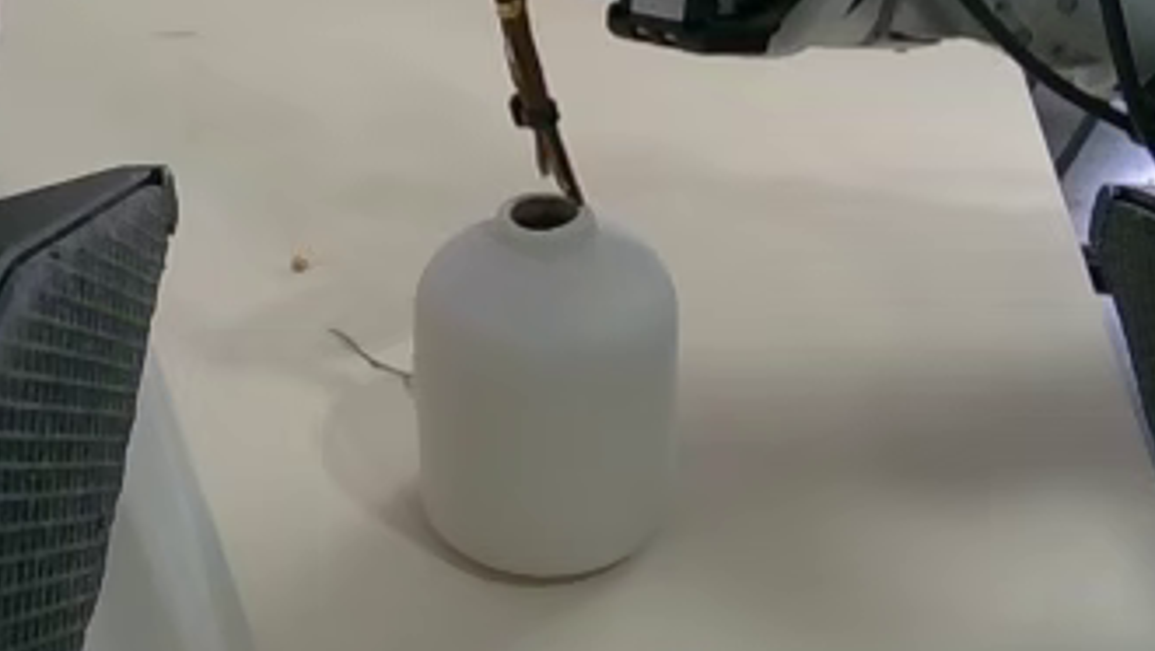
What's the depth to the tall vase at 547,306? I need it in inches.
13.7in.
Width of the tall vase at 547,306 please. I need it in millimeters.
70mm.
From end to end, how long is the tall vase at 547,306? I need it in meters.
0.103m.
